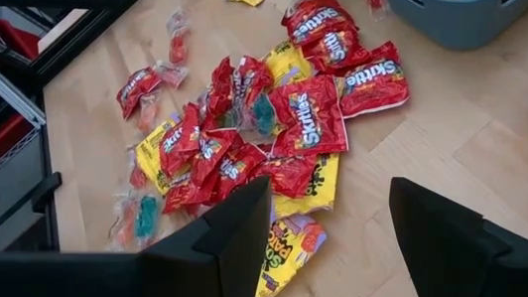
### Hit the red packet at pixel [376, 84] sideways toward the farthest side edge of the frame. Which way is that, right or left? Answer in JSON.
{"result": "left"}

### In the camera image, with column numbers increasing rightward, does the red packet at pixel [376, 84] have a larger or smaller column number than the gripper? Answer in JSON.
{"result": "larger"}

